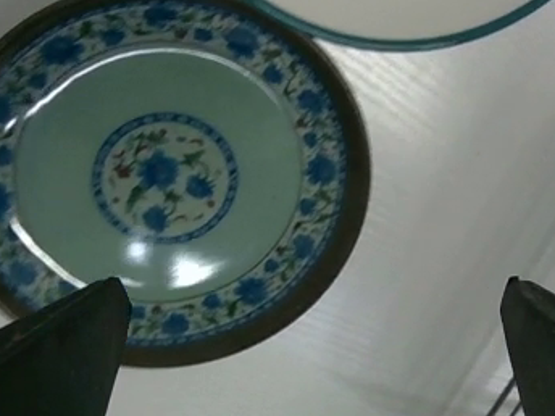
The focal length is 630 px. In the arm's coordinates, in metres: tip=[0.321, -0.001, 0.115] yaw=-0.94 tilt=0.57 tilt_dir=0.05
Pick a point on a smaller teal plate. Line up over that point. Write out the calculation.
Smaller teal plate: pixel (158, 171)
Spot straight below the gripper: (228, 157)
Gap right in the image: about -0.027 m
Gap up in the image: about -0.003 m
Image right, in the arm's axes = (cos(yaw), sin(yaw)) = (cos(-0.94), sin(-0.94)) = (0.590, -0.808)
Image up, in the arm's axes = (-sin(yaw), cos(yaw)) = (0.808, 0.590)
Move = gap right * image right + gap up * image up = -0.027 * (0.590, -0.808) + (-0.003) * (0.808, 0.590) = (-0.018, 0.020) m
New position = tip + move = (0.321, -0.001) + (-0.018, 0.020) = (0.303, 0.019) m
Length of the move = sqrt((-0.018)^2 + 0.020^2) = 0.027 m
Lined up already (within 0.02 m)? 0.027 >= 0.02, so no
